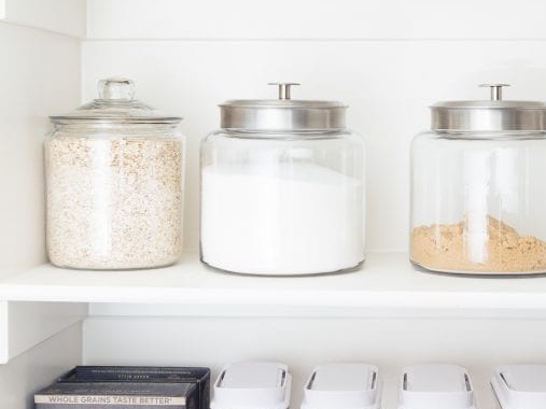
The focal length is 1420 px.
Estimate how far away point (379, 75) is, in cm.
203.5
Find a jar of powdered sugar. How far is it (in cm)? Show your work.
Pixel: (282, 187)
Opposite edges: (280, 84), (287, 273)
Size in pixels = √((287 - 280)² + (273 - 84)²) = 189 px
Actual size ≈ 24.0 cm
Depth = focal length × actual size / size in pixels = 1420 × 24.0 / 189 = 180.3 cm
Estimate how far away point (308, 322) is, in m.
2.036
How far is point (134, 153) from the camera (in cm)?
182.5
